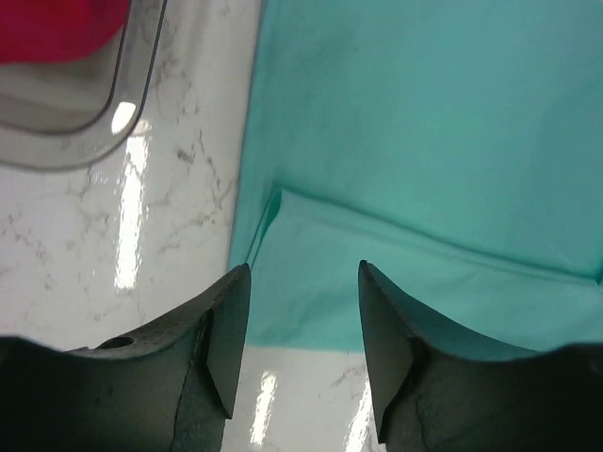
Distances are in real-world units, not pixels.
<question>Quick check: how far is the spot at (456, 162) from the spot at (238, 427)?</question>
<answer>30.5 centimetres</answer>
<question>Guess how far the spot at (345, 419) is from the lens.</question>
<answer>36.5 centimetres</answer>
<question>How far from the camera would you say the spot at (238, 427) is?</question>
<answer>33.5 centimetres</answer>
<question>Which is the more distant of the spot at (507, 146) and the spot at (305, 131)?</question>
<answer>the spot at (507, 146)</answer>
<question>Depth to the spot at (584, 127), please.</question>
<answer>33.2 centimetres</answer>
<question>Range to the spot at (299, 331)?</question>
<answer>32.0 centimetres</answer>
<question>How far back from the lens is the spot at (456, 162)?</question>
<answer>30.9 centimetres</answer>
